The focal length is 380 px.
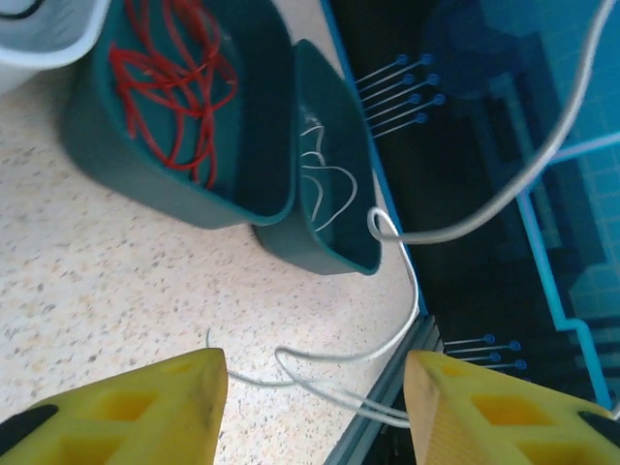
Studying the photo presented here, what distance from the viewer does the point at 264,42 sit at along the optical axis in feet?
1.243

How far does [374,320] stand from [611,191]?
41.6cm

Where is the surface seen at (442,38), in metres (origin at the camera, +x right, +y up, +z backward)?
(0.225, 0.329, -0.636)

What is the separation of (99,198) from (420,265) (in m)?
0.610

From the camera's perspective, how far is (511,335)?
676 mm

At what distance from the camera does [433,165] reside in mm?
684

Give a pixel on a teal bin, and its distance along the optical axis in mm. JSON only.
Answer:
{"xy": [145, 170], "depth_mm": 203}

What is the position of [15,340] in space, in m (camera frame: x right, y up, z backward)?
(-0.145, -0.053, -0.183)

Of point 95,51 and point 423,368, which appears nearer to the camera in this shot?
point 423,368

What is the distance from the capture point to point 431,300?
0.734 m

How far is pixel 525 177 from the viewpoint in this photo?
0.614m

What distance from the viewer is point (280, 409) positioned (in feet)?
1.056

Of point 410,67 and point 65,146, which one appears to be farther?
point 410,67

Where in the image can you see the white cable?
(391,343)

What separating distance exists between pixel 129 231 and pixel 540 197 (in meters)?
0.619

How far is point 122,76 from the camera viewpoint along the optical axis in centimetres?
26.3

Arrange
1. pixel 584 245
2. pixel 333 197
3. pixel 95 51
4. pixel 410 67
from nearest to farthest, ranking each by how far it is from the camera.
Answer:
pixel 95 51, pixel 333 197, pixel 584 245, pixel 410 67

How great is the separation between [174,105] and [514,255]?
596 mm

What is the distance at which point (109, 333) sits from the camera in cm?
22.1
